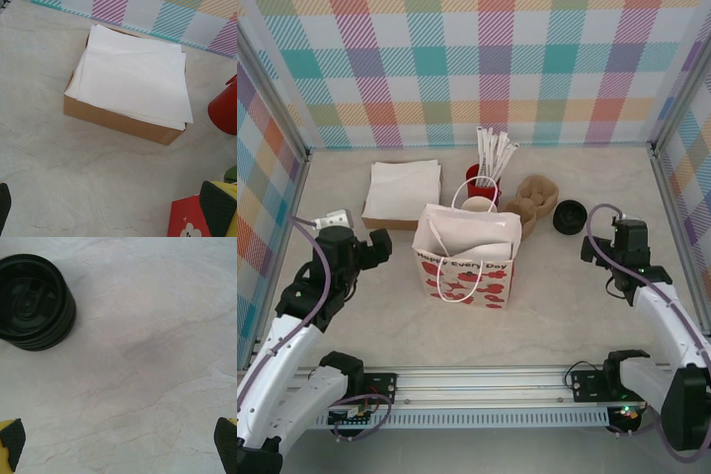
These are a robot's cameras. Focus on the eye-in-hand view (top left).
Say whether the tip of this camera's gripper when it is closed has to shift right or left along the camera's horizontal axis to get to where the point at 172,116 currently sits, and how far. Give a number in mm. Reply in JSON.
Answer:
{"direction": "right", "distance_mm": 95}

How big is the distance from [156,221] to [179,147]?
0.141 m

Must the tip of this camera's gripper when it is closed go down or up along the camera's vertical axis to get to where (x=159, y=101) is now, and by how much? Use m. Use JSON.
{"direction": "up", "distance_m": 0.064}

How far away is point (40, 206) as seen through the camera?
264 mm

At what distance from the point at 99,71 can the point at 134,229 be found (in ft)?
0.840

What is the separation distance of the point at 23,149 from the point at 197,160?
306mm

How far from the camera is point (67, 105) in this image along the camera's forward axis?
1.057ft

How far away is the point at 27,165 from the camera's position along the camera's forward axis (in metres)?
0.287

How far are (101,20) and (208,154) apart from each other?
0.444 meters

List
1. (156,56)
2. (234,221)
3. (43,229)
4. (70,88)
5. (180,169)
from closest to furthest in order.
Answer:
(234,221) → (43,229) → (70,88) → (180,169) → (156,56)

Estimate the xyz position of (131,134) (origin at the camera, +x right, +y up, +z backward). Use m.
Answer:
(0.023, -0.029, -0.359)

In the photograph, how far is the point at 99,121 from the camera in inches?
13.54

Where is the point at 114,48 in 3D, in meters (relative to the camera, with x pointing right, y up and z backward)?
(-0.009, 0.139, -0.383)

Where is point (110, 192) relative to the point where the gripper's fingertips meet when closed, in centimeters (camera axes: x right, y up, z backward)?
(-0.6, -7.9, -20.6)

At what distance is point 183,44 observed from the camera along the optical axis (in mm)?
583

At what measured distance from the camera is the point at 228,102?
385 millimetres

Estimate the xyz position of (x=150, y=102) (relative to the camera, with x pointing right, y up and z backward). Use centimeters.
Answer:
(5.3, 2.8, -33.0)

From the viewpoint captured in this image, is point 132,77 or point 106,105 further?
point 132,77

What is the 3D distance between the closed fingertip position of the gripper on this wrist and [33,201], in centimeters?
22.2

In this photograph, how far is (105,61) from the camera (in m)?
0.357

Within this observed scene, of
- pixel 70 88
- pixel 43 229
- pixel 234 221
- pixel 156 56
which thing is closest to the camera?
pixel 234 221

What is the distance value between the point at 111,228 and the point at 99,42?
32.6 cm

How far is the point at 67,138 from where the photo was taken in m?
0.325

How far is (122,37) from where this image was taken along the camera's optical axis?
0.405 m

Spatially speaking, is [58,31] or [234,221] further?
[58,31]

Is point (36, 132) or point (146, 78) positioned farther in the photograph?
point (146, 78)

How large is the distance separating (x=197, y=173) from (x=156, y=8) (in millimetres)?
415
